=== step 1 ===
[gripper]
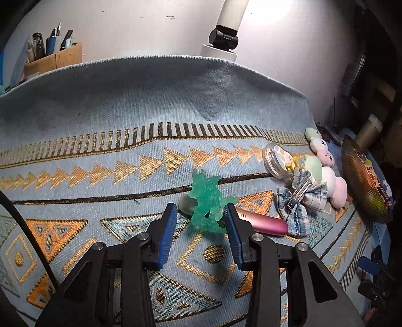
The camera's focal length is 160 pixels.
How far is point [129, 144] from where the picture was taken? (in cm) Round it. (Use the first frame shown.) 16
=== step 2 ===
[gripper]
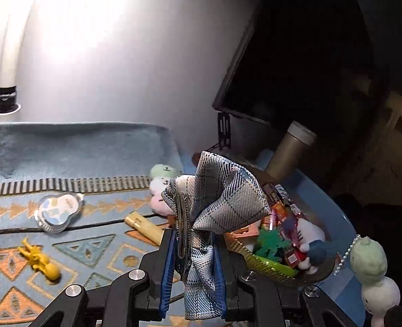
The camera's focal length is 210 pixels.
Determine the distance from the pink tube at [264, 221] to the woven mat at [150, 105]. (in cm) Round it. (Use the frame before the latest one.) 18
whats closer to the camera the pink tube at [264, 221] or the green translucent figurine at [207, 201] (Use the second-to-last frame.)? green translucent figurine
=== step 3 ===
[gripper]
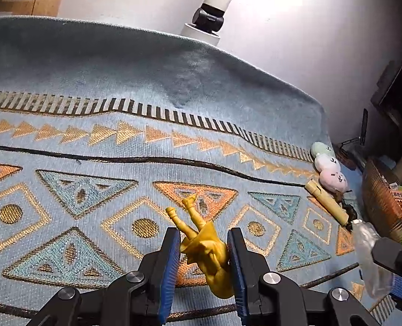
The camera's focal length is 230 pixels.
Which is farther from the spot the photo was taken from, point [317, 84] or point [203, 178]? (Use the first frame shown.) point [317, 84]
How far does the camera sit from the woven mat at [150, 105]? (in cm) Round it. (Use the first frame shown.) 17
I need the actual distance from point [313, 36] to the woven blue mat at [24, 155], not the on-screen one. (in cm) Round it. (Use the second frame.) 59
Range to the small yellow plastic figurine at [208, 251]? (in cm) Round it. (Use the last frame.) 10
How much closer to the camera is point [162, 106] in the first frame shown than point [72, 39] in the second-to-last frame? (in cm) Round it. 7
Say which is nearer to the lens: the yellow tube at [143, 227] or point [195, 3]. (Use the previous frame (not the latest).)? yellow tube at [143, 227]
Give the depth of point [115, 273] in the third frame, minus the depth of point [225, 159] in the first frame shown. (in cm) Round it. -4
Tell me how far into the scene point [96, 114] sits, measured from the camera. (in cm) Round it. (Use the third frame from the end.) 15
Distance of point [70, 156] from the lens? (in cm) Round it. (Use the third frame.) 17
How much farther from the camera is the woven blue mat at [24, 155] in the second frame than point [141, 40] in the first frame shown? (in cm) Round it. 6
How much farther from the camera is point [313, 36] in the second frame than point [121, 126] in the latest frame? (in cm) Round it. 15
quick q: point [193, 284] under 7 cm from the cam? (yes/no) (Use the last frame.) no
